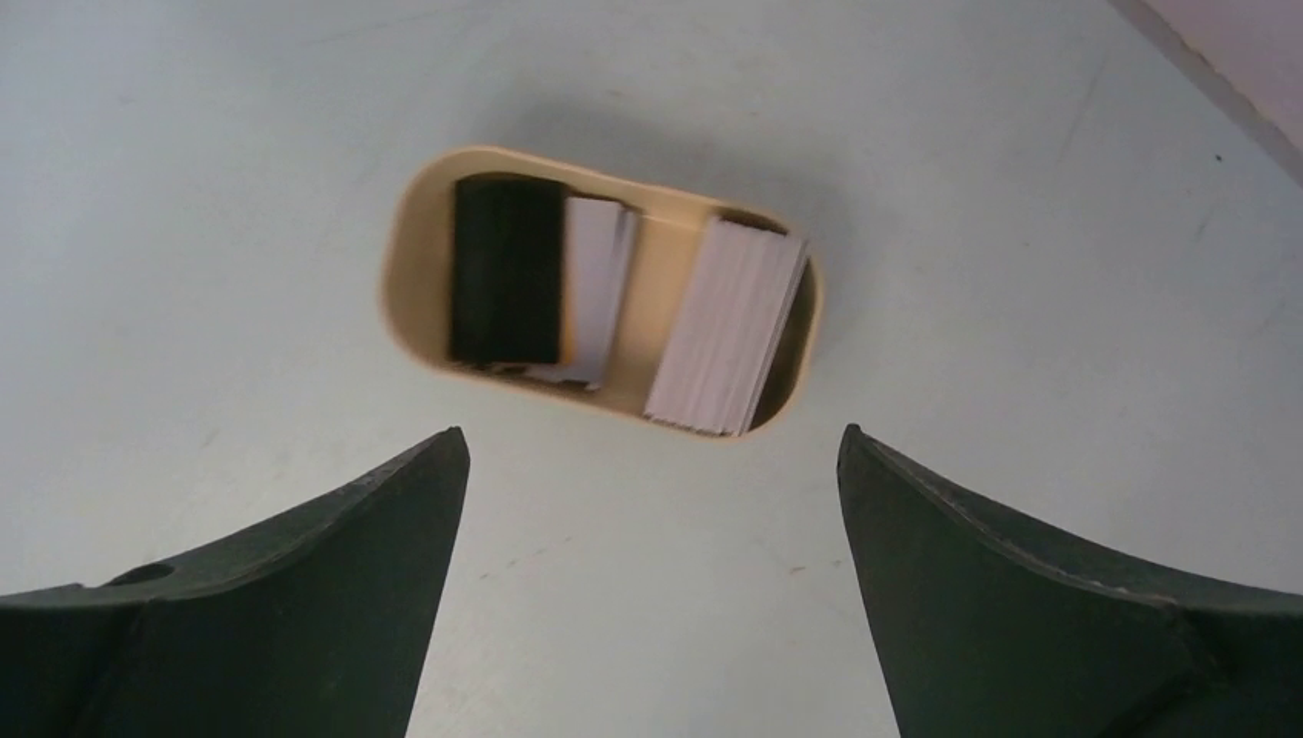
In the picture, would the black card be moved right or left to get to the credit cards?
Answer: Right
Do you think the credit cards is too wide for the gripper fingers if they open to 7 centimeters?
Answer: No
